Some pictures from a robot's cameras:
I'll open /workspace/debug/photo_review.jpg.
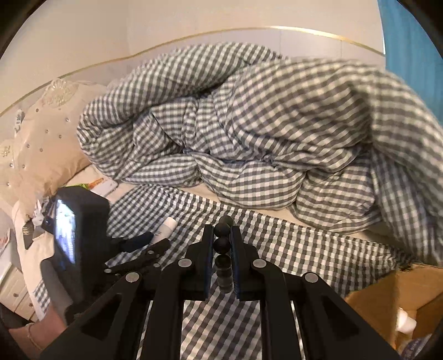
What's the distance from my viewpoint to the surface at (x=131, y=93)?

Around 0.315 metres

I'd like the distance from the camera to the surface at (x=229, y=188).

Around 0.400 metres

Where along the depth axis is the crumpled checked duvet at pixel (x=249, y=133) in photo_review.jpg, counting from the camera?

Around 0.309 metres

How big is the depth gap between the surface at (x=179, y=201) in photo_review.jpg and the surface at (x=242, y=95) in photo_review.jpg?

Around 0.147 metres

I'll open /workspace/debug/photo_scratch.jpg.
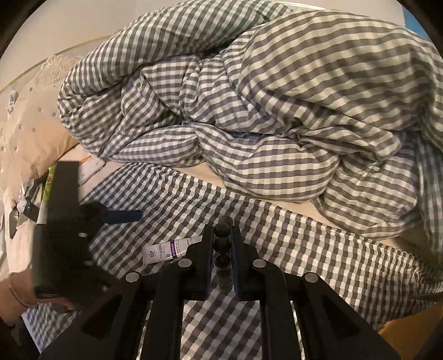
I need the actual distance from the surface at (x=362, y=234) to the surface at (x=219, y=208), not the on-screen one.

Around 0.258 metres

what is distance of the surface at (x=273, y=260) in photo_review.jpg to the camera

Around 0.288 metres

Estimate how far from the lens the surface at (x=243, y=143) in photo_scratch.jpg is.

Around 0.300 metres

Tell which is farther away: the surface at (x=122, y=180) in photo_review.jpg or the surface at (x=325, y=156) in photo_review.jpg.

The surface at (x=122, y=180) in photo_review.jpg

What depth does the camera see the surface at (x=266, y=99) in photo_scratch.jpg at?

Around 0.201 metres

